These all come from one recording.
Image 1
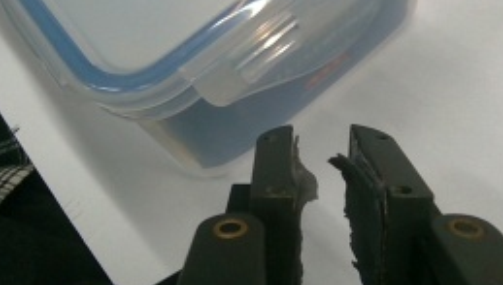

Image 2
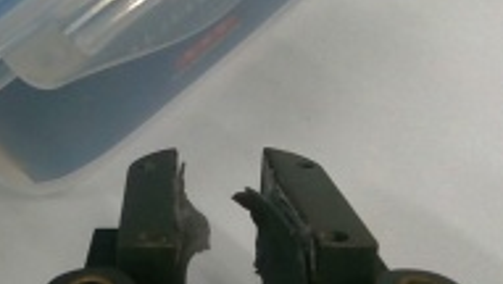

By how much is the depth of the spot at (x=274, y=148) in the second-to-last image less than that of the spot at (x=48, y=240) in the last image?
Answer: 4.4 centimetres.
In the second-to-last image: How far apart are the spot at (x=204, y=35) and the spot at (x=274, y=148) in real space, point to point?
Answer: ~3.0 centimetres.
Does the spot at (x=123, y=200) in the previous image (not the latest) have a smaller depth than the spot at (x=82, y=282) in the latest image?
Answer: No.
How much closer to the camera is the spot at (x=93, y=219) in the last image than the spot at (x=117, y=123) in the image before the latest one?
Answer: 3.8 centimetres.
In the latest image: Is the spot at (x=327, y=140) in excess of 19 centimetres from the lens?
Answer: No.
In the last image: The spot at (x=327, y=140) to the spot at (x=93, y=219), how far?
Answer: ~6.3 centimetres.
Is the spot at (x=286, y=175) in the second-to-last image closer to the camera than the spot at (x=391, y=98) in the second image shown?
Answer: Yes.
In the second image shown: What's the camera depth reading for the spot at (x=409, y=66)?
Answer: ~15.8 centimetres.
